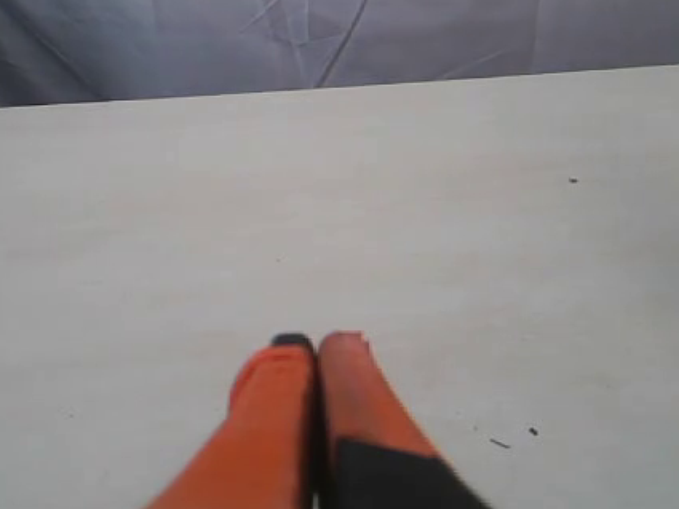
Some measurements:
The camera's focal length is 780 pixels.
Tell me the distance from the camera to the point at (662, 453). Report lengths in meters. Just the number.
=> 0.360
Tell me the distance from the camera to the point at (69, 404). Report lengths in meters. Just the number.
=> 0.379
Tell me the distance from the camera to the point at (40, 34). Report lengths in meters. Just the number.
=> 0.844
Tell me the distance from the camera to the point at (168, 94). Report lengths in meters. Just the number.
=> 0.841
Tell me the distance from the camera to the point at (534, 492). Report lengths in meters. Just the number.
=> 0.342
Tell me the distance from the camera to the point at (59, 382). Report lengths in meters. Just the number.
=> 0.392
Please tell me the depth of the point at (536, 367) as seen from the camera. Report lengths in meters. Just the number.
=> 0.403
